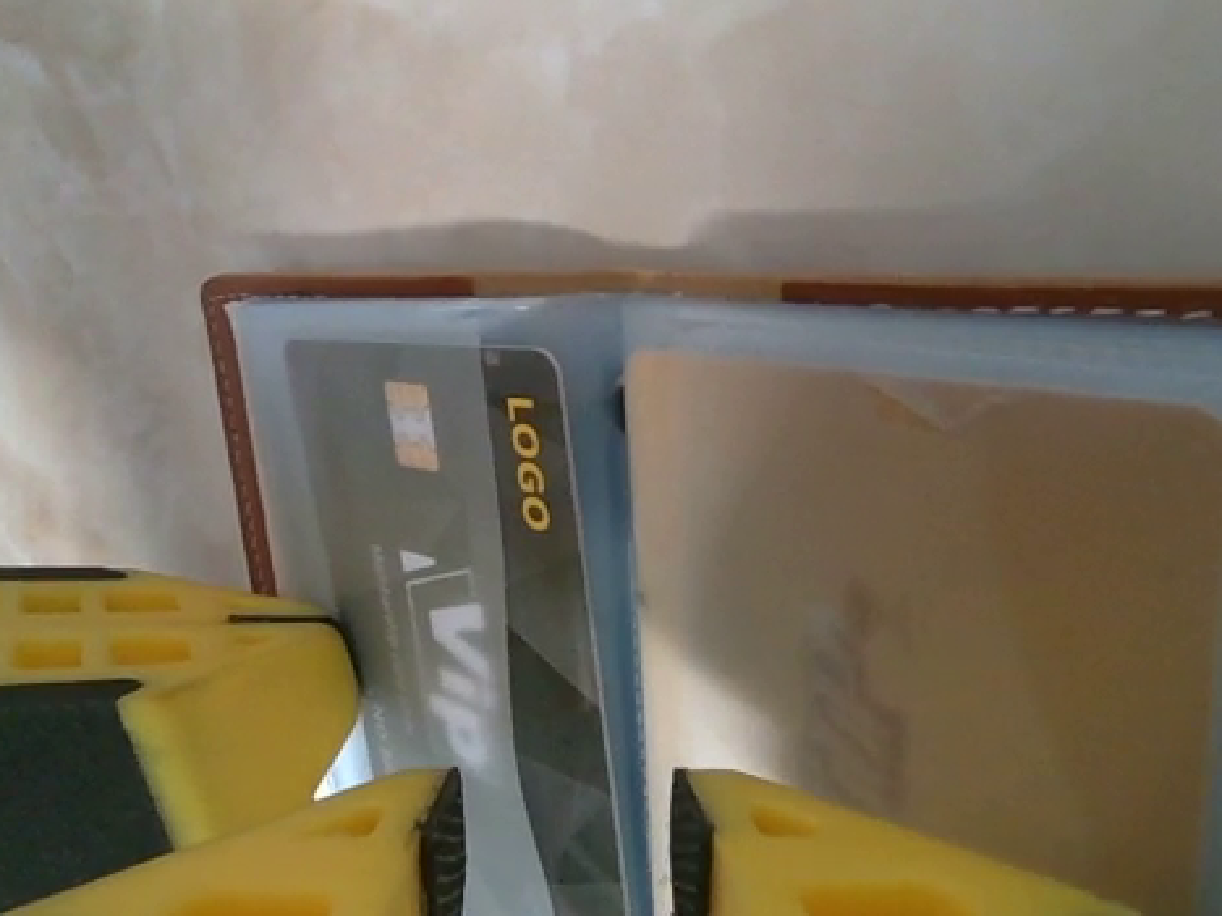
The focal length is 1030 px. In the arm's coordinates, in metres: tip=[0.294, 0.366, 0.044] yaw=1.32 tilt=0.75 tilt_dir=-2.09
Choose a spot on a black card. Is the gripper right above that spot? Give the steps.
Black card: at (488, 605)
Where the gripper would land: (691, 732)
Gap right in the image ≈ -0.029 m
Gap up in the image ≈ 0.006 m
Image right, in the arm's axes = (cos(yaw), sin(yaw)) = (cos(1.32), sin(1.32)) = (0.248, 0.969)
Image up, in the arm's axes = (-sin(yaw), cos(yaw)) = (-0.969, 0.248)
Move = gap right × image right + gap up × image up = -0.029 × (0.248, 0.969) + 0.006 × (-0.969, 0.248) = (-0.013, -0.027) m
Target = tip + move = (0.294, 0.366) + (-0.013, -0.027) = (0.281, 0.339) m
Length of the move = √((-0.013)² + (-0.027)²) = 0.030 m
Lined up (within 0.02 m)? 0.030 ≥ 0.02, so no
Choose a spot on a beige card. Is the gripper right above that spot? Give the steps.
Beige card: at (930, 605)
Where the gripper would land: (691, 732)
Gap right in the image ≈ 0.023 m
Gap up in the image ≈ 0.021 m
Image right, in the arm's axes = (cos(yaw), sin(yaw)) = (cos(1.32), sin(1.32)) = (0.248, 0.969)
Image up, in the arm's axes = (-sin(yaw), cos(yaw)) = (-0.969, 0.248)
Move = gap right × image right + gap up × image up = 0.023 × (0.248, 0.969) + 0.021 × (-0.969, 0.248) = (-0.015, 0.027) m
Target = tip + move = (0.294, 0.366) + (-0.015, 0.027) = (0.279, 0.393) m
Length of the move = √((-0.015)² + 0.027²) = 0.031 m
Lined up (within 0.02 m)? 0.031 ≥ 0.02, so no
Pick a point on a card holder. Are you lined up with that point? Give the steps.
Card holder: at (1034, 297)
Where the gripper would land: (691, 732)
Gap right in the image ≈ 0.024 m
Gap up in the image ≈ 0.045 m
Image right, in the arm's axes = (cos(yaw), sin(yaw)) = (cos(1.32), sin(1.32)) = (0.248, 0.969)
Image up, in the arm's axes = (-sin(yaw), cos(yaw)) = (-0.969, 0.248)
Move = gap right × image right + gap up × image up = 0.024 × (0.248, 0.969) + 0.045 × (-0.969, 0.248) = (-0.038, 0.034) m
Target = tip + move = (0.294, 0.366) + (-0.038, 0.034) = (0.256, 0.400) m
Length of the move = √((-0.038)² + 0.034²) = 0.051 m
Lined up (within 0.02 m)? 0.051 ≥ 0.02, so no
